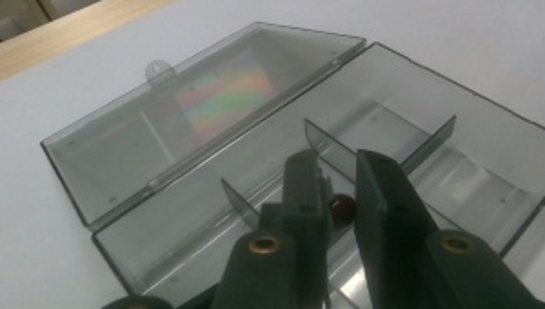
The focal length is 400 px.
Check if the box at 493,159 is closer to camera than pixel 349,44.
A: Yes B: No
A
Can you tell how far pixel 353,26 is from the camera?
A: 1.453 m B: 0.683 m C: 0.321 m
C
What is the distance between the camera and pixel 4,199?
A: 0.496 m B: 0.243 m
B
